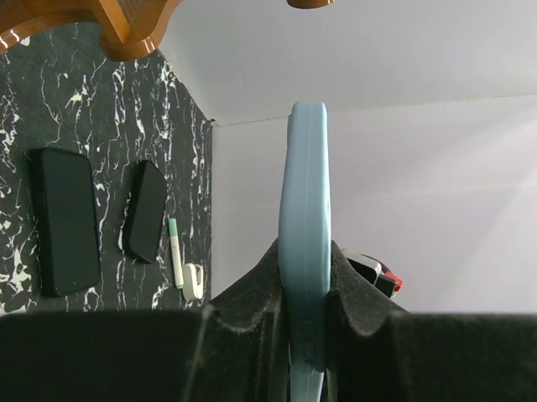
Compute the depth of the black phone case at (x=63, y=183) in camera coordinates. 37.3 centimeters
